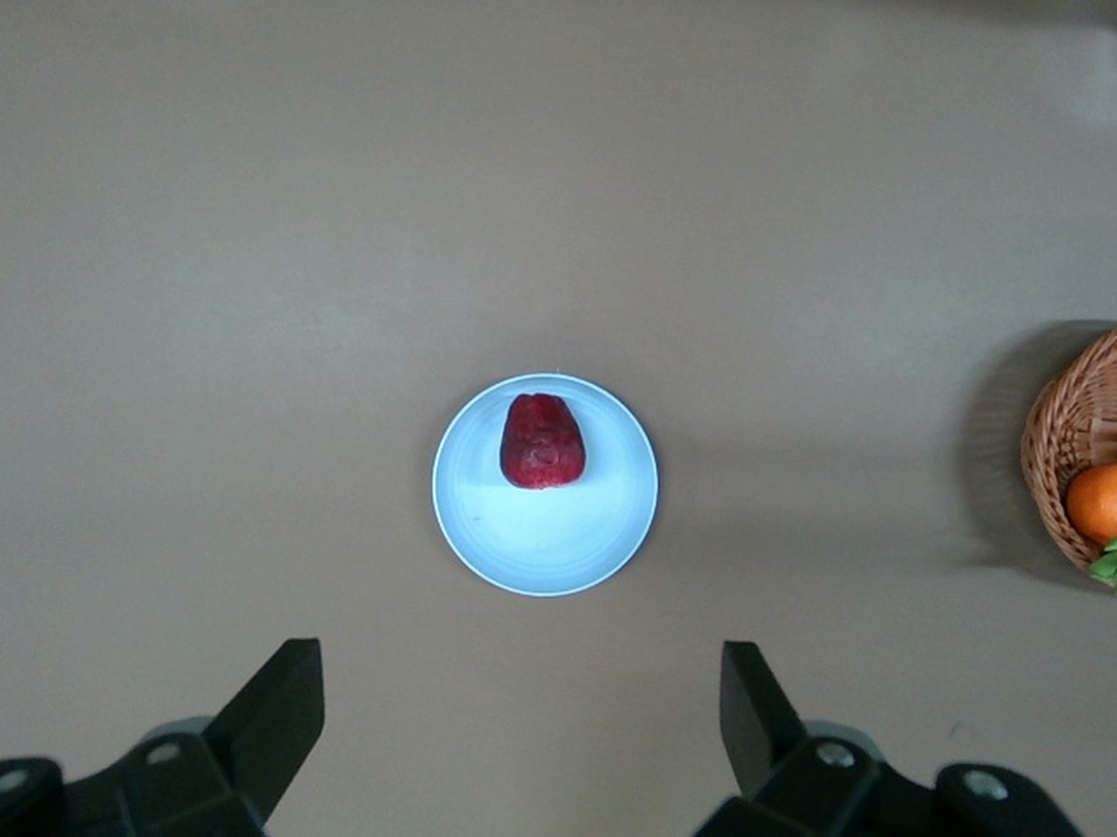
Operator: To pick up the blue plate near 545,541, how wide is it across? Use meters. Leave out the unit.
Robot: 0.198
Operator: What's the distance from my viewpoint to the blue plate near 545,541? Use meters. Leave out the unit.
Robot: 0.618
